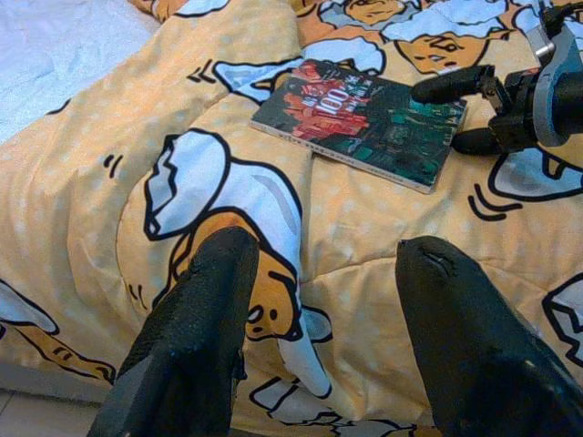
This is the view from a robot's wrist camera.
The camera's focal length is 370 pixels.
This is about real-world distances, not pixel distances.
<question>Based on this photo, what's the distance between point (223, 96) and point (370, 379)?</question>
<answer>About 14.0in.</answer>
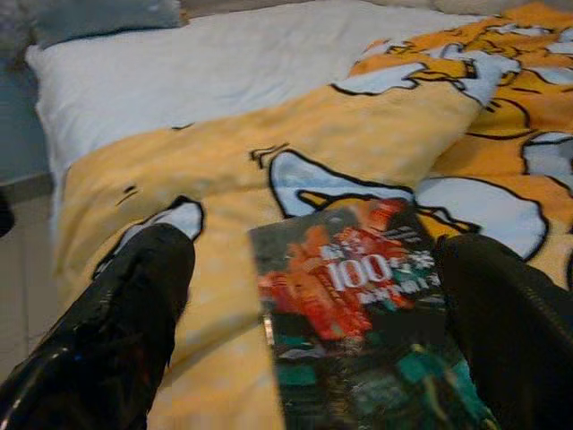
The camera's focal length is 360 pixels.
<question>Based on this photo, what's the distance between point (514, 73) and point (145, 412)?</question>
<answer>About 29.1in.</answer>
